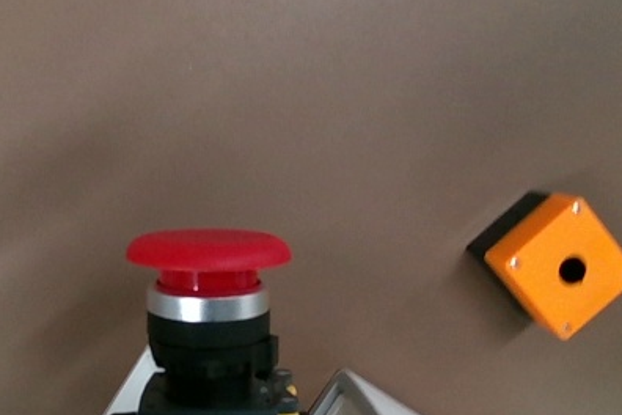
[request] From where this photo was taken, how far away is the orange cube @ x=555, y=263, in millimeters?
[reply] 429
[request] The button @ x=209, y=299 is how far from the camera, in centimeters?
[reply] 13.4
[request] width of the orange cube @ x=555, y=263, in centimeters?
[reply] 8.0
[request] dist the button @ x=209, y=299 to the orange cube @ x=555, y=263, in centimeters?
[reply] 37.2
